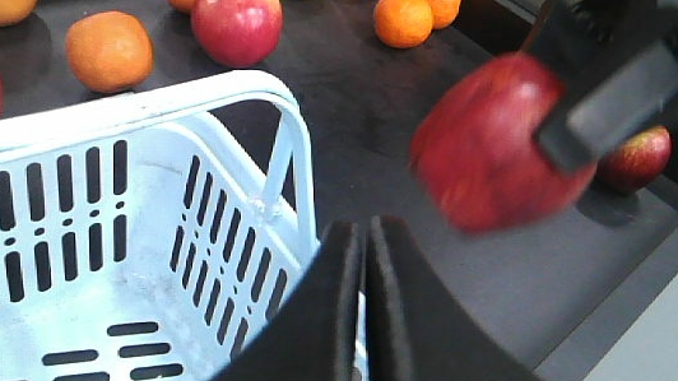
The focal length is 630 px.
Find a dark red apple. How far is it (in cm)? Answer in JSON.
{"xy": [479, 163], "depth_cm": 30.6}
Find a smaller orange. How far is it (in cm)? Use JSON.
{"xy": [403, 17], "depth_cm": 76.0}
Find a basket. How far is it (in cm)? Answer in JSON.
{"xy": [138, 249], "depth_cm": 44.2}
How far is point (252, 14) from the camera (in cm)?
63.6
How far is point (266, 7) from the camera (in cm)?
64.8
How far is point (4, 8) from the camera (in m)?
0.61
